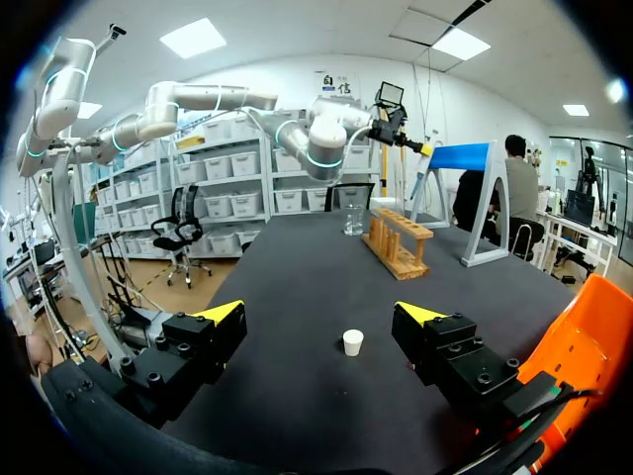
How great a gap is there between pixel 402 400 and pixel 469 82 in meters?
4.121

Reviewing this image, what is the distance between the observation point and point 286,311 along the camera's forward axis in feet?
0.939

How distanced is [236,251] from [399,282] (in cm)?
214.7

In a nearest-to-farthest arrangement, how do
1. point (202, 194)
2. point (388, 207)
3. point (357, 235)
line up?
point (357, 235) → point (388, 207) → point (202, 194)

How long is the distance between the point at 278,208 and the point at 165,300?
147.6 centimetres

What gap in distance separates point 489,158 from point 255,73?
2904mm

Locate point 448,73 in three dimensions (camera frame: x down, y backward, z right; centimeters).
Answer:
(-251.3, -212.0, 203.0)

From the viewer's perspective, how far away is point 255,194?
199.9cm

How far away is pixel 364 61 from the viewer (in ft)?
6.888

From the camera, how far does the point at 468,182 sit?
1.453m

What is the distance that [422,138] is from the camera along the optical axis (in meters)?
2.421

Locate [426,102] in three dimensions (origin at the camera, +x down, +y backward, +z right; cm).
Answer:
(-184.1, -227.4, 150.8)

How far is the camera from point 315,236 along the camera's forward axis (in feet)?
2.056

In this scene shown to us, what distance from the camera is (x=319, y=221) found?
81.0 centimetres

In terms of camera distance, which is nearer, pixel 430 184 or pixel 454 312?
pixel 454 312

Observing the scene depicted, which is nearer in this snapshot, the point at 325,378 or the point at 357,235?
the point at 325,378

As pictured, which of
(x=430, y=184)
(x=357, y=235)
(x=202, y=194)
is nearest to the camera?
(x=357, y=235)

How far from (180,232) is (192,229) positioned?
0.143 metres

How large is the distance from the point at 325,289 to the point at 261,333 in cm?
13.7

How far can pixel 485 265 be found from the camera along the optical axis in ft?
1.143

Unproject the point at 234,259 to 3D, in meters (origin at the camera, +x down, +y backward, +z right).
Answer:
(0.334, -2.347, -1.031)

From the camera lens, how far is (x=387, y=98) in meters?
1.647

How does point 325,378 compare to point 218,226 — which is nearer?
point 325,378
